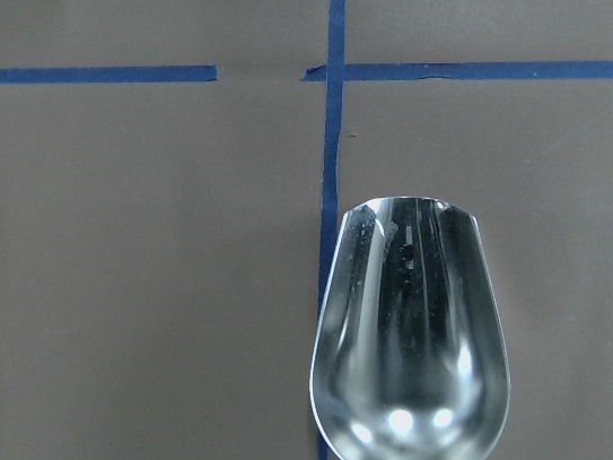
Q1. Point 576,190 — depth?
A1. 28.8 centimeters

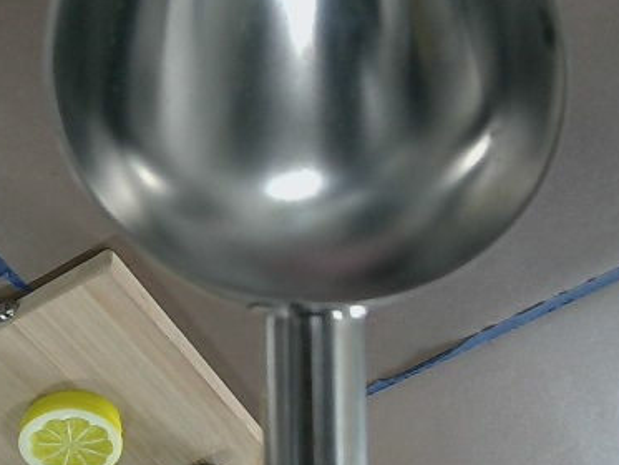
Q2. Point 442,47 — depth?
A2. 10.6 centimeters

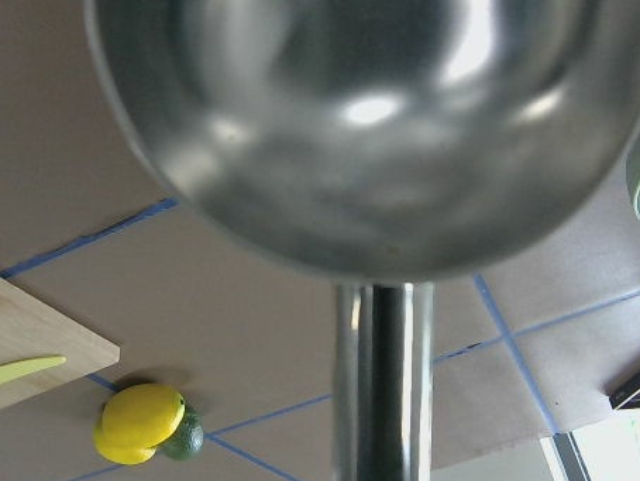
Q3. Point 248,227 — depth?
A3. 12.0 centimeters

